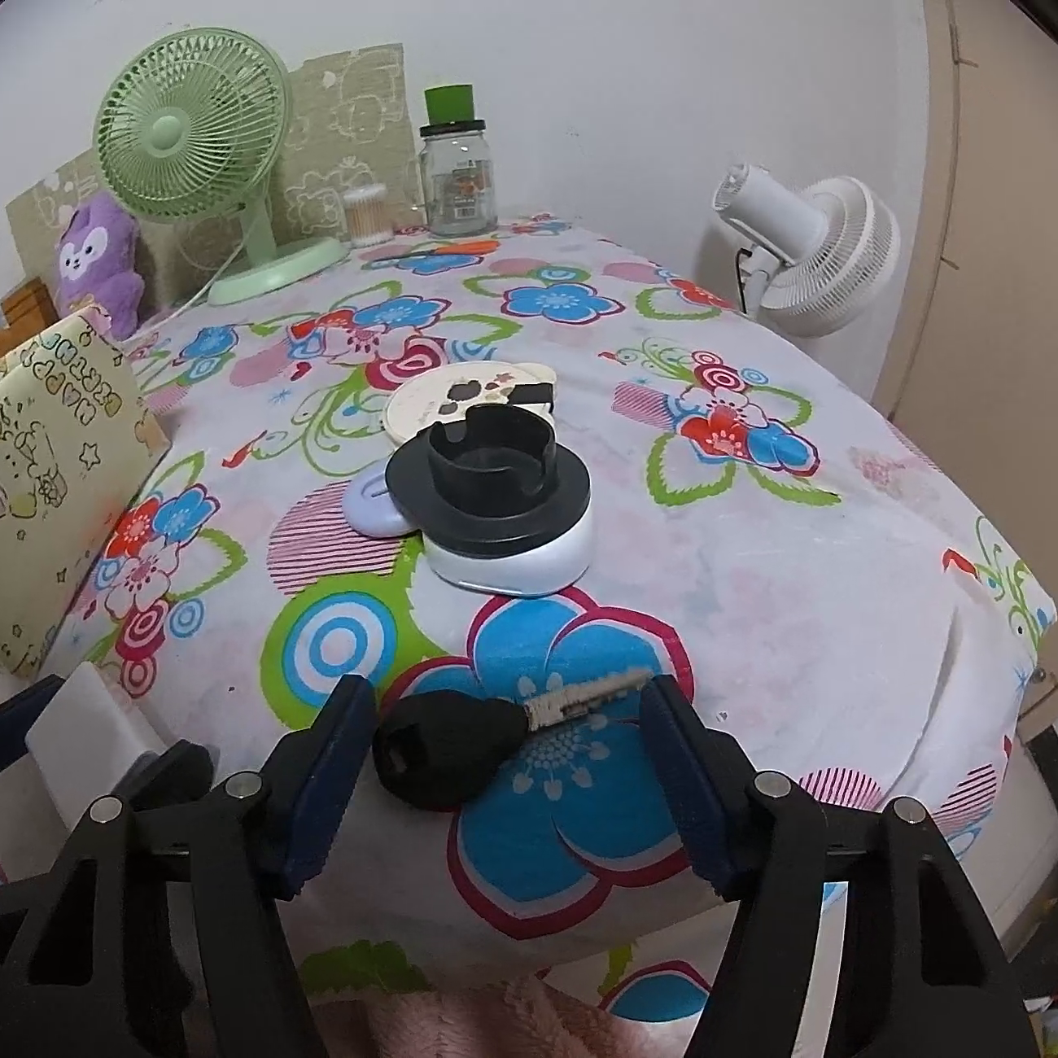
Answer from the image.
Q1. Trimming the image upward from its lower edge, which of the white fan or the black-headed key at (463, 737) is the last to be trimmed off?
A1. The white fan

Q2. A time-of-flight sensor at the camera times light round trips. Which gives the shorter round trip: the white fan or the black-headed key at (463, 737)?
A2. The black-headed key

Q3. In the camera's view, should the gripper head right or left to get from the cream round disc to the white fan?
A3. Right

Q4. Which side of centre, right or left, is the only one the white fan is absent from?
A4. Left

